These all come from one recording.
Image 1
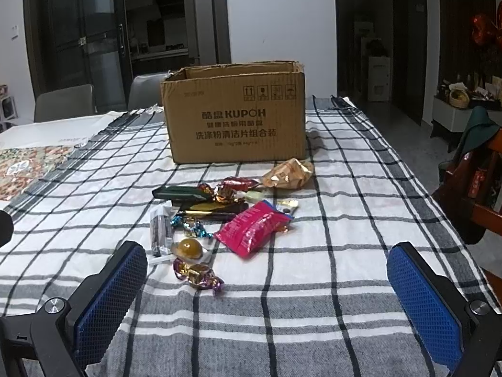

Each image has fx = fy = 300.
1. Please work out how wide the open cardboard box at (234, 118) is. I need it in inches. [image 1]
About 9.0 inches.
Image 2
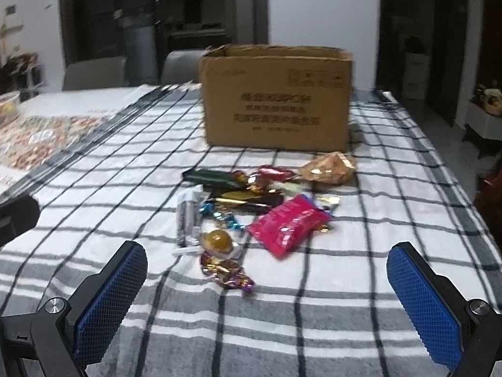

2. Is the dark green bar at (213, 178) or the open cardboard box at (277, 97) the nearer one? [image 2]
The dark green bar.
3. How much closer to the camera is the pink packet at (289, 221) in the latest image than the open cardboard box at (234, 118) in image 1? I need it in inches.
7.2 inches.
